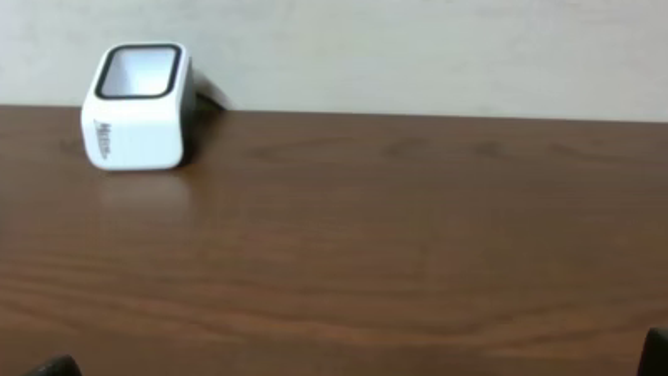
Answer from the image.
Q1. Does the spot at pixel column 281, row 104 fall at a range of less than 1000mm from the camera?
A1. Yes

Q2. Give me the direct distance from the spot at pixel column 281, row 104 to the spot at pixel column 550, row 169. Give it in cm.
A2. Looks like 30cm.

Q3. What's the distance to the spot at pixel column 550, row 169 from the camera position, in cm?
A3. Approximately 49cm.

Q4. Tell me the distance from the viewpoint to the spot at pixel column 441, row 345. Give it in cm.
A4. 32cm from the camera.

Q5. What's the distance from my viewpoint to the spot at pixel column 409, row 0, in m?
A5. Roughly 0.54m.

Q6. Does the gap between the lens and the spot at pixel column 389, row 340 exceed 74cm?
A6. No

